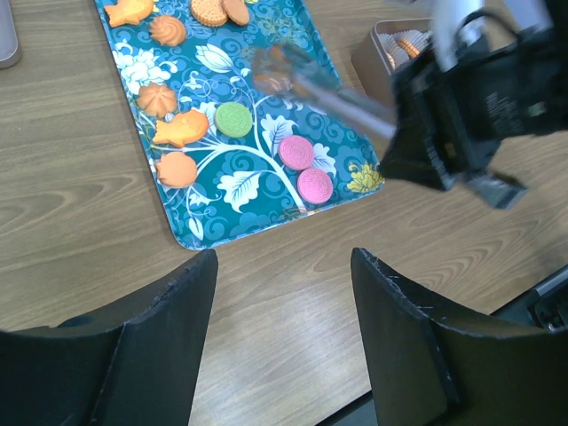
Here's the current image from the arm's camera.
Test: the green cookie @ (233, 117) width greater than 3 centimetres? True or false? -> True.
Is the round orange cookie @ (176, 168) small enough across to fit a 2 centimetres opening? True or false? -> False.
